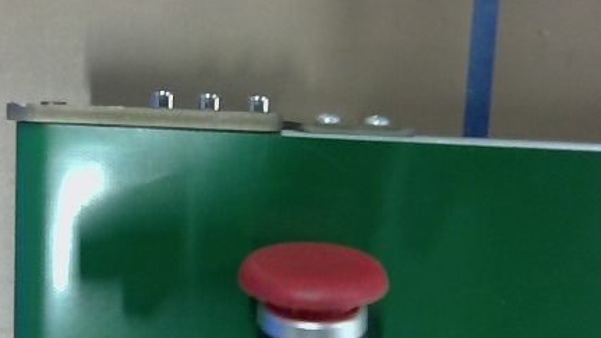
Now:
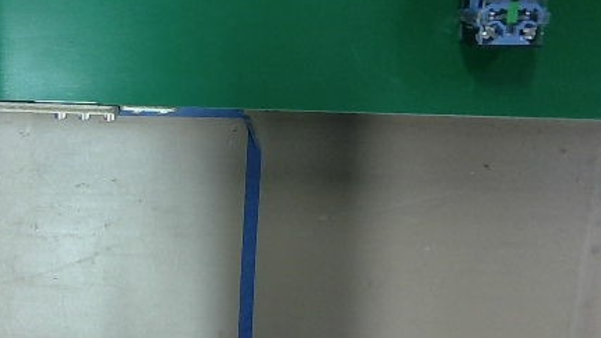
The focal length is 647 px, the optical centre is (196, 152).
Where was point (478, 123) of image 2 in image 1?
out of view
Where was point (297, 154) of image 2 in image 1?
out of view
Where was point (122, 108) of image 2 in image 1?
out of view
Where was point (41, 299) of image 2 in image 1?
out of view
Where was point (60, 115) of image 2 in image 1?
out of view
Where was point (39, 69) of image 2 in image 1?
out of view
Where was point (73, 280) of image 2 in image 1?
out of view
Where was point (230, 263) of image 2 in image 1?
out of view
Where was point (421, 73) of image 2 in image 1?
out of view
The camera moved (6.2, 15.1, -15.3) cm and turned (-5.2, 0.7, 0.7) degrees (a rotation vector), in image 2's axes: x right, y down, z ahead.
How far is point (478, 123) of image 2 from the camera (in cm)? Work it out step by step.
In image 1: out of view, so can't triangulate
Depth ≈ 44.2 cm
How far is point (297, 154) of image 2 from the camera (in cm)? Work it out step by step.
In image 1: out of view, so can't triangulate
Depth ≈ 44.6 cm
